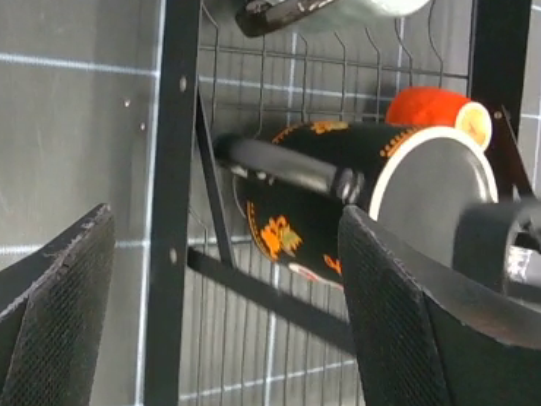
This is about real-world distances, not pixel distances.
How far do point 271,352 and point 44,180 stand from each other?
0.212 meters

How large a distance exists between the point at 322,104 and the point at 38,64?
8.16 inches

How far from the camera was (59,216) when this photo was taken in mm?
332

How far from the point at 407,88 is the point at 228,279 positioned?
0.274 metres

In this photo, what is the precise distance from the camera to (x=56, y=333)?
9.9cm

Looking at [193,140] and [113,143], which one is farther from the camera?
[113,143]

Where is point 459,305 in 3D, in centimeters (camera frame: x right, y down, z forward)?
(2.8, 1.5, 8.7)

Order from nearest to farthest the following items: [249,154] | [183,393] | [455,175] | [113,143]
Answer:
1. [249,154]
2. [455,175]
3. [113,143]
4. [183,393]

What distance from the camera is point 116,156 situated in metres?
0.346

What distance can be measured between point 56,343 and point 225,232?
194 mm

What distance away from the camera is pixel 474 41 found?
0.478m

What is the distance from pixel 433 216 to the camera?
313mm

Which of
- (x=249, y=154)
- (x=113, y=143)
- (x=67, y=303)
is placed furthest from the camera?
(x=113, y=143)

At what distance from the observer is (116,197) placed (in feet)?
1.149

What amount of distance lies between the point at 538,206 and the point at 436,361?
9.9 cm

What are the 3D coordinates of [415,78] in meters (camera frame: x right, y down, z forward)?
(0.122, -0.106, 0.484)

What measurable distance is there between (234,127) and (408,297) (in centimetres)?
30.6

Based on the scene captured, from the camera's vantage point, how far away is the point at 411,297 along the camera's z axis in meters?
0.093

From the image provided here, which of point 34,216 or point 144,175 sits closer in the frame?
point 34,216

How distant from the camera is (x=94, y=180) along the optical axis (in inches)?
13.41

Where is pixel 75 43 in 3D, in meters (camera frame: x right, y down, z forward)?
(-0.114, -0.093, 0.321)

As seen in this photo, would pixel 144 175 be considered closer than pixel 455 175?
No

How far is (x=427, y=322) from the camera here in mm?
85
